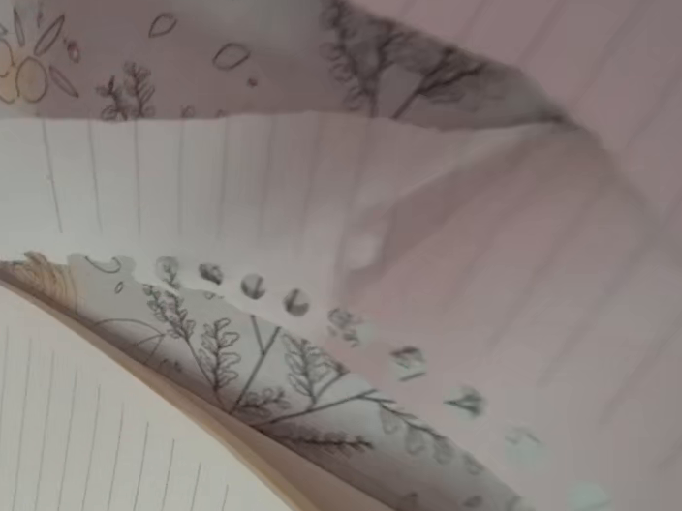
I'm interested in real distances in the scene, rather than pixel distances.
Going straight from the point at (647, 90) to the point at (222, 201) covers 7.0 centimetres.
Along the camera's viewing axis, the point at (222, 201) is 13.2 centimetres out.
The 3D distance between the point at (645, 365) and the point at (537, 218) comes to 2.8 centimetres.
